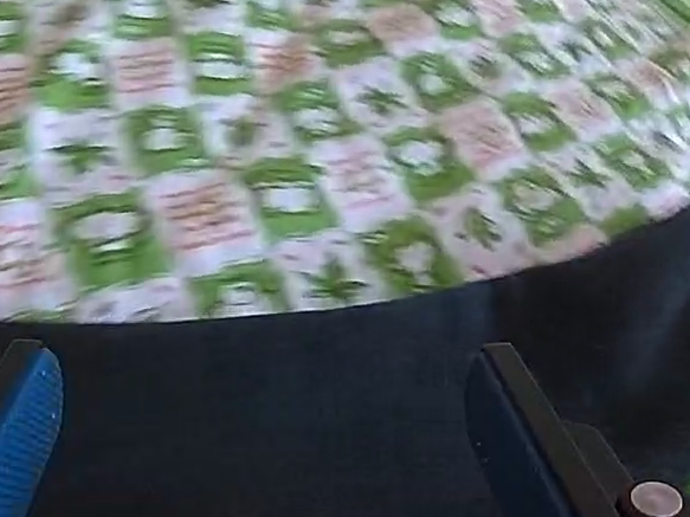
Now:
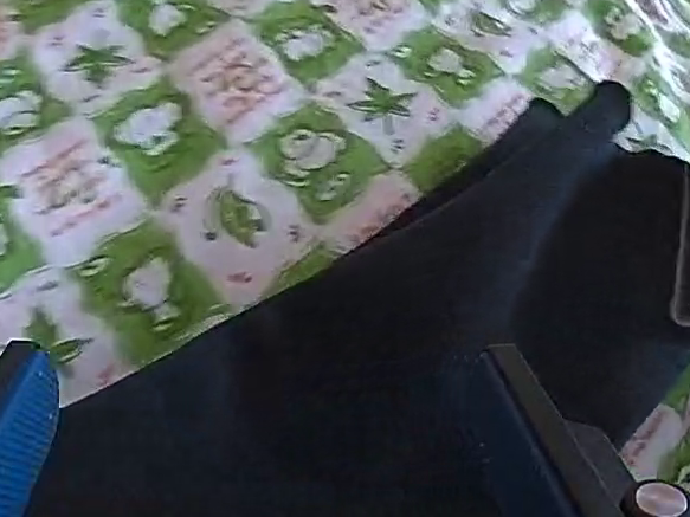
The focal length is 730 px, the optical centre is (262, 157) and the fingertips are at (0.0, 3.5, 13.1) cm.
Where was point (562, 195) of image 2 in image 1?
out of view
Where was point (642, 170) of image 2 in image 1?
out of view
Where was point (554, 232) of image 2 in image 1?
out of view
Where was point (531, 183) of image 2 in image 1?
out of view
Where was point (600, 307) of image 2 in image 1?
out of view
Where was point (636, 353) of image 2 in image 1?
out of view
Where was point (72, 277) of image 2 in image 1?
[359, 241]
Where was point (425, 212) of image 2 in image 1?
[608, 251]
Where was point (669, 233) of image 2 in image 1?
out of view
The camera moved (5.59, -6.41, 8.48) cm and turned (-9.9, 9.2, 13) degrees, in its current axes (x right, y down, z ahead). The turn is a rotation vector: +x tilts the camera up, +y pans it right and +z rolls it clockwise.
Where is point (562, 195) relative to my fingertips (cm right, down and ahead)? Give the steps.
In image 1: out of view, so can't triangulate
Depth by eye ≈ 24.2 cm
Right of the camera ≈ 10.6 cm
Down from the camera ≈ 1.3 cm
From the fingertips = (right, down, depth) - fingertips = (10.6, 1.3, 24.2) - (0.0, 3.5, 13.1) = (10.6, -2.2, 11.1) cm
Between the fingers? no
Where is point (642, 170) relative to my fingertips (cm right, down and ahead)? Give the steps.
In image 1: out of view, so can't triangulate
Depth by eye ≈ 24.6 cm
Right of the camera ≈ 14.2 cm
Down from the camera ≈ 0.5 cm
From the fingertips = (right, down, depth) - fingertips = (14.2, 0.5, 24.6) - (0.0, 3.5, 13.1) = (14.2, -3.0, 11.5) cm
Between the fingers? no
